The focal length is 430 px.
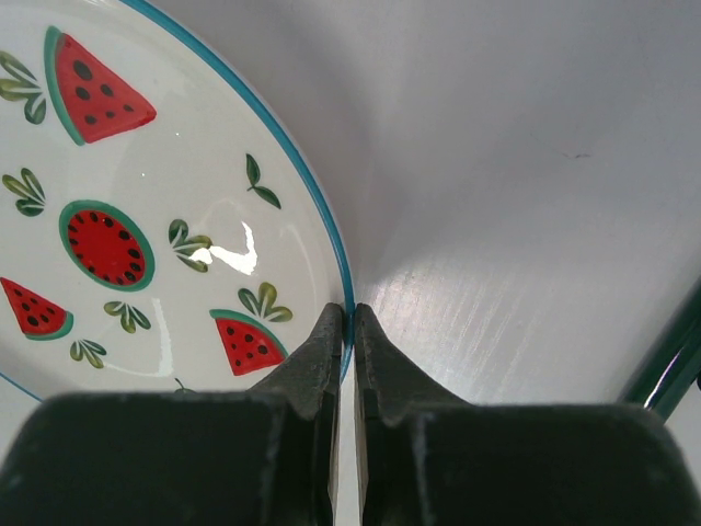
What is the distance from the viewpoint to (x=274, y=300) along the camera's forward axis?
0.524 ft

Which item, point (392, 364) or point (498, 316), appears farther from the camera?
point (498, 316)

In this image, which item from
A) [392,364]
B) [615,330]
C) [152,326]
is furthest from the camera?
[152,326]

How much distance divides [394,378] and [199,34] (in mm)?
108

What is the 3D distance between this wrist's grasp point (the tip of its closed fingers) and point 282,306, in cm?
2.7

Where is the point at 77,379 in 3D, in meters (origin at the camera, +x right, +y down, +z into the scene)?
(-0.142, 0.060, 0.217)

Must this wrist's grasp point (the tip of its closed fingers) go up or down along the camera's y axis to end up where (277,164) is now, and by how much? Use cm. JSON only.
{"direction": "up", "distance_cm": 4.7}

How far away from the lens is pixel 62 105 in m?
0.136

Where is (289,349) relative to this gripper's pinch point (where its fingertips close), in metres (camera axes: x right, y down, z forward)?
(-0.024, 0.018, 0.022)

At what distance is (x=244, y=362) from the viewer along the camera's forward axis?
7.18 inches

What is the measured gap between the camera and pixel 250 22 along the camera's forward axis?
0.117 meters

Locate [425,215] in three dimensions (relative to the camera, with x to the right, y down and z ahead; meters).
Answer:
(0.023, -0.015, 0.138)

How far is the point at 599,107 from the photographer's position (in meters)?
0.113

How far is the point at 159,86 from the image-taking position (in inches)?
4.98

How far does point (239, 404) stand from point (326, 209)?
0.358ft

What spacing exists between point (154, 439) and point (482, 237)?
0.404 ft

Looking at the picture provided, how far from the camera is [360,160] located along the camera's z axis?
0.132 metres

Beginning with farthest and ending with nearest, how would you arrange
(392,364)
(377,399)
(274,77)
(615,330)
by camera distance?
(615,330), (274,77), (392,364), (377,399)

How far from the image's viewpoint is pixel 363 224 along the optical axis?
145 millimetres

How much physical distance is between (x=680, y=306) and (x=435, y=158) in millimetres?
93

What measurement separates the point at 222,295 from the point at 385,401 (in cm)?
10.9

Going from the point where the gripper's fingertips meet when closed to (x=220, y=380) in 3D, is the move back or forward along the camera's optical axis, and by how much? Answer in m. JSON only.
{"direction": "forward", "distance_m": 0.044}

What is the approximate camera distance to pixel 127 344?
0.634 ft

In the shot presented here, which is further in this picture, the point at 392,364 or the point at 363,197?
the point at 363,197

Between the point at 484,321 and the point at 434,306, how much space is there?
1.9 cm

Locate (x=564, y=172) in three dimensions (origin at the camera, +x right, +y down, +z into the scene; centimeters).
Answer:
(6.1, -2.6, 12.3)

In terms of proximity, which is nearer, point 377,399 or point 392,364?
point 377,399
